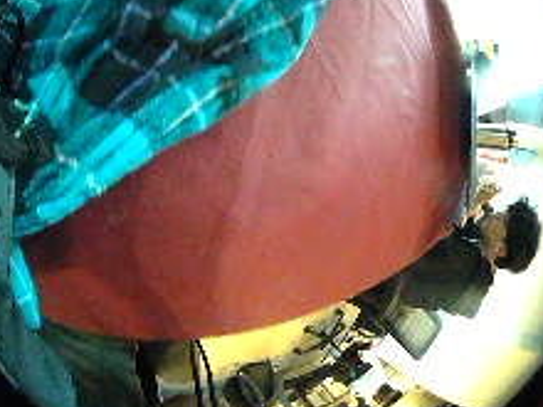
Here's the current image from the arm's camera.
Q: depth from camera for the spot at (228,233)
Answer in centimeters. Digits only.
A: 10.7
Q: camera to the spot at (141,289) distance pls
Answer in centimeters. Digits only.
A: 9.7
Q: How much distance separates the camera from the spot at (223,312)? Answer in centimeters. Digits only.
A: 12.6
